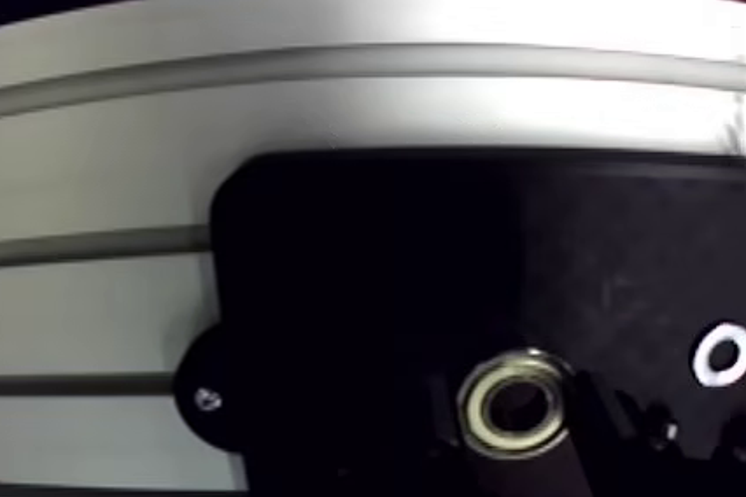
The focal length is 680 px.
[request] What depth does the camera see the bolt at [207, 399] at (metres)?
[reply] Somewhere near 0.21 metres.
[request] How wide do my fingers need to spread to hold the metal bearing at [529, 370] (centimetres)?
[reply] I'd estimate 3 centimetres.
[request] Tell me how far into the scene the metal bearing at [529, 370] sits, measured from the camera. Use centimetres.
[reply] Estimated at 17 centimetres.
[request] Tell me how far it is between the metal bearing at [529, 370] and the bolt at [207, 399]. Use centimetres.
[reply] I'd say 10 centimetres.
